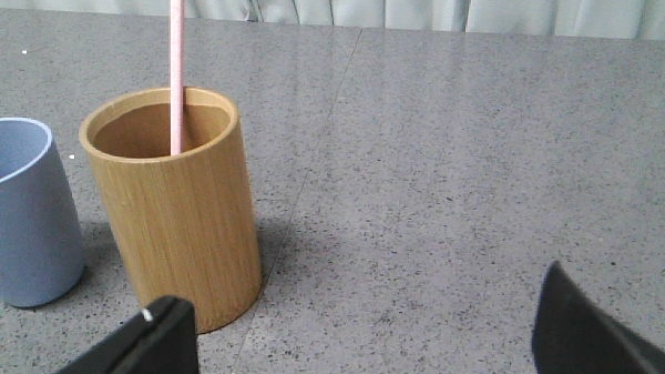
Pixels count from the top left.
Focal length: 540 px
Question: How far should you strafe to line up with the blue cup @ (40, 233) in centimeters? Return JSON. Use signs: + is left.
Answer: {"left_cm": 19.0}

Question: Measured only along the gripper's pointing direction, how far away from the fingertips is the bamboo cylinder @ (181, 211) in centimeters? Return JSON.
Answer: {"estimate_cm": 16.3}

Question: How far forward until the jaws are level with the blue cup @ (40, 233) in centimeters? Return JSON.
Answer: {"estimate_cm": 19.8}

